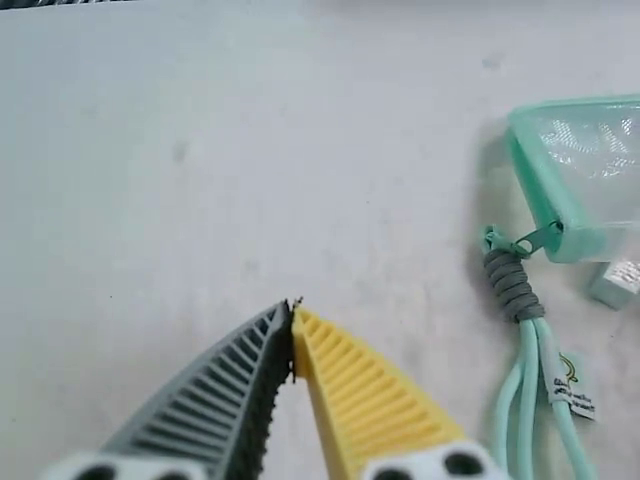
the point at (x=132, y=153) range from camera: 30.0 centimeters
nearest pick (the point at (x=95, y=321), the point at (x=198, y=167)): the point at (x=95, y=321)
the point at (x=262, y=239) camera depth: 24.9 centimeters
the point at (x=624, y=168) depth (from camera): 24.4 centimeters
